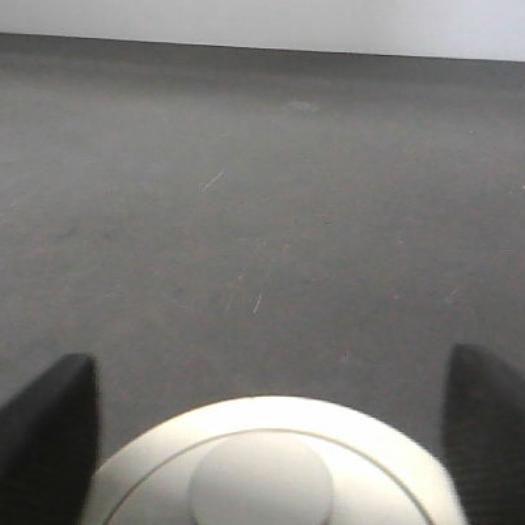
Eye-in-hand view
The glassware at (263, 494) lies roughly 1.1 inches from the fingertips.
